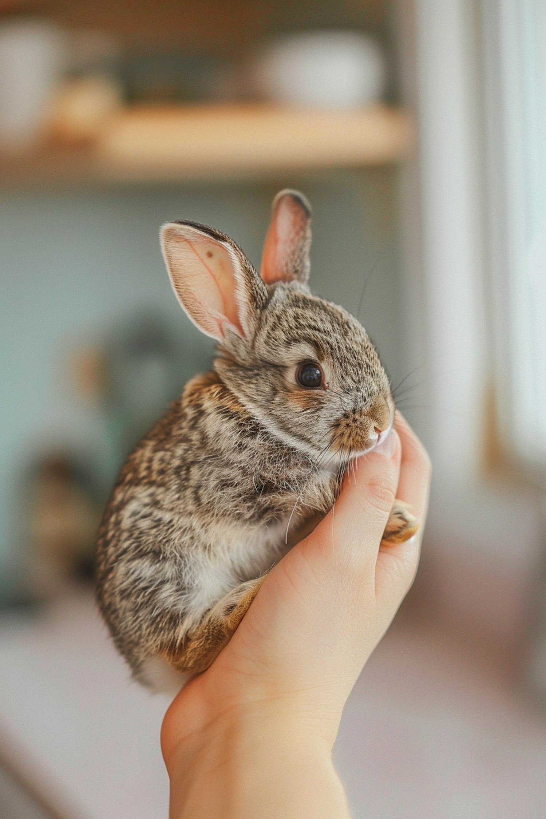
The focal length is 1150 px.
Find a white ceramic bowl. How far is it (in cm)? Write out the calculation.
Pixel: (321, 70)
Endpoints: (254, 70), (384, 69)
Size in pixels = √((384 − 254)² + (70 − 69)²) = 130 px
Physical size ≈ 15.0 cm
Depth = focal length × physical size ÷ size in pixels = 1150 × 15.0 ÷ 130 = 132.7 cm
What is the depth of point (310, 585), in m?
0.769
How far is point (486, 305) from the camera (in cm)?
154.3
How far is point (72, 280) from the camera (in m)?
1.935
